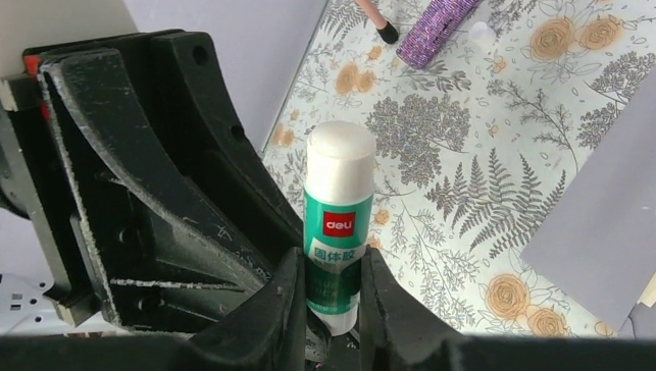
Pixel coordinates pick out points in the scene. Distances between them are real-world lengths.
Measured point to point, the spot at pixel (11, 195) and the spot at pixel (504, 218) are 36.7 cm apart.
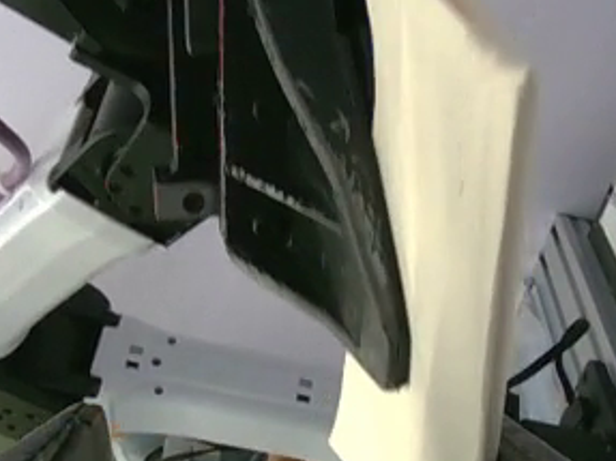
Measured point to point, the spot at pixel (368, 95) and the spot at pixel (95, 142) are 18.5 cm apart.
